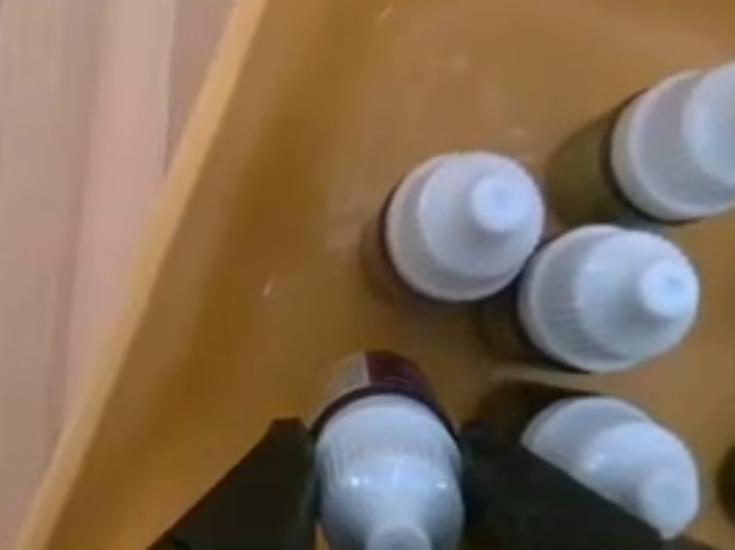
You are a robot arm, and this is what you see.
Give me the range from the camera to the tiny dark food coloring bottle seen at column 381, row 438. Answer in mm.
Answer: 91 mm
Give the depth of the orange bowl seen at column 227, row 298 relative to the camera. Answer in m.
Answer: 0.117 m
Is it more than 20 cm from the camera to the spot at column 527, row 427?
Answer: No
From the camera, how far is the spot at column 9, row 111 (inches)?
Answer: 5.1 in
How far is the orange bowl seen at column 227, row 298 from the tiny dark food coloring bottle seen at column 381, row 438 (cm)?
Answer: 3.6 cm
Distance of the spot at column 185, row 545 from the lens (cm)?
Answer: 7.0 cm
